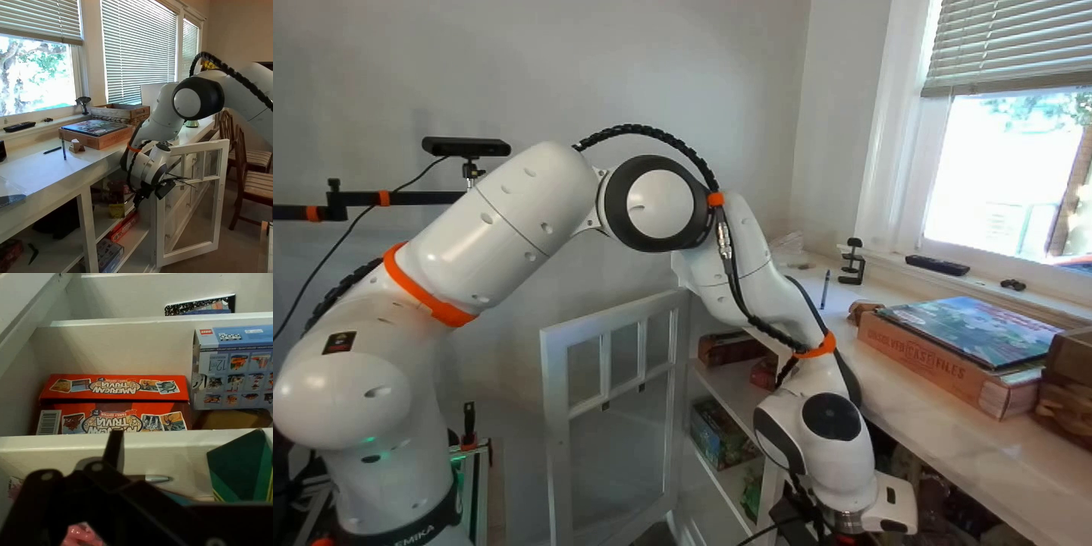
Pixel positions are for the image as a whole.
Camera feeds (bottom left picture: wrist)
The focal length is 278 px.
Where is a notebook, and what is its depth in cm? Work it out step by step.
Location: (203, 305)
Edge pixels: (165, 306), (235, 303)
Span in pixels = sqrt((235 - 165)**2 + (306 - 303)**2) = 70 px
True span ~ 18.1 cm
Depth = focal length * true span / span in pixels = 278 * 18.1 / 70 = 71.9 cm
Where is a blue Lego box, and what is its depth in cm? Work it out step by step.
Location: (255, 370)
Edge pixels: (255, 325), (256, 408)
Span in pixels = sqrt((256 - 255)**2 + (408 - 325)**2) = 83 px
True span ~ 14.7 cm
Depth = focal length * true span / span in pixels = 278 * 14.7 / 83 = 49.2 cm
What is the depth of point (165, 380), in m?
0.523
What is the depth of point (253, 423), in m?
0.549
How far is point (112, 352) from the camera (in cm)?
51.1
